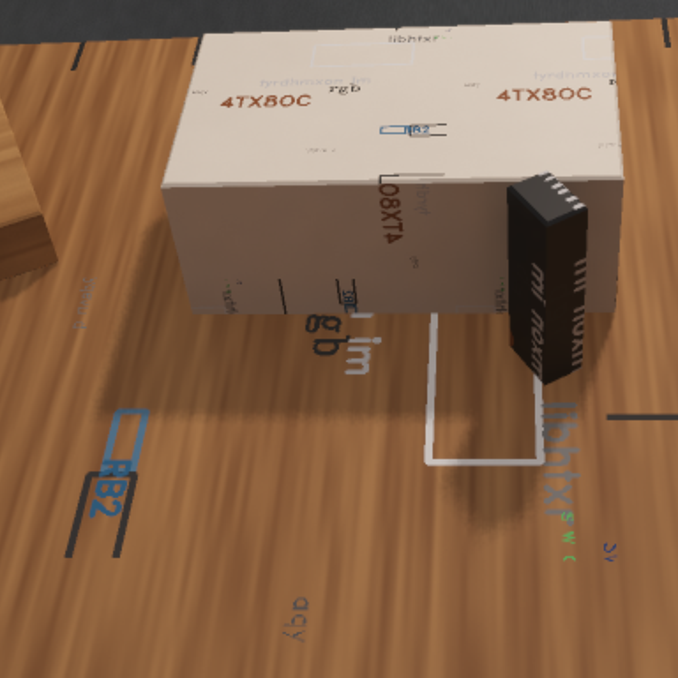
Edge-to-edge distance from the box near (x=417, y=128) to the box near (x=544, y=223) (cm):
0.6
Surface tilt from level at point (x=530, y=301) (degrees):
90
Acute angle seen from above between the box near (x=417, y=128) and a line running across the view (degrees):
5
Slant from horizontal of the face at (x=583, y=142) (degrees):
0
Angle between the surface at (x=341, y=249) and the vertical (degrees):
0
